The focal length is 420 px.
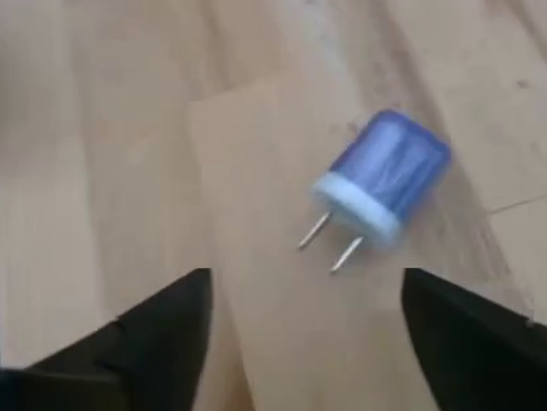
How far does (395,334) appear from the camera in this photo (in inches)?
5.43

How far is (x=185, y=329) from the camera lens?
8.1 centimetres

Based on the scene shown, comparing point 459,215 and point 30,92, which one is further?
point 30,92

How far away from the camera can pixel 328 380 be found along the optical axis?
0.137 m

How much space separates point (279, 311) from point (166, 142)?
0.082m

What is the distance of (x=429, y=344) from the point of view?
92mm

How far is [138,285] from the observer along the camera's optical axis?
0.156 m

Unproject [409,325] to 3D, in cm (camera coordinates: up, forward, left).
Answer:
(-2.9, 10.2, -3.3)

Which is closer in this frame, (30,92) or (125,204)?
(125,204)

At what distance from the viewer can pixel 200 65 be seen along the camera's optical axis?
18.1cm

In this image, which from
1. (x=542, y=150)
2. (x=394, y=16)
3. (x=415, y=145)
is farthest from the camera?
(x=394, y=16)

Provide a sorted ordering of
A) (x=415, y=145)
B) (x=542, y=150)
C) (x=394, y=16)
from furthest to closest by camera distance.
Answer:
(x=394, y=16) → (x=542, y=150) → (x=415, y=145)

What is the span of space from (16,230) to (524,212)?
0.635 feet

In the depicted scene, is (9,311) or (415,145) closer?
(415,145)

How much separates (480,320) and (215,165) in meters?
0.115

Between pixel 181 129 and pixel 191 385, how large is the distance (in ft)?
0.368

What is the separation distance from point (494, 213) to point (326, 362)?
3.00 inches

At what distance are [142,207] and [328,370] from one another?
0.092m

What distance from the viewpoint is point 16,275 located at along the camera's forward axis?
0.542 feet

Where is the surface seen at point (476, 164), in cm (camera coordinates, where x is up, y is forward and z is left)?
(1.4, 15.1, -7.2)

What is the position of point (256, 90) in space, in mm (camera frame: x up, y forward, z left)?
(47, 173, 7)

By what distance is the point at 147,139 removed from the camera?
0.174 m

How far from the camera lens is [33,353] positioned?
15.4cm
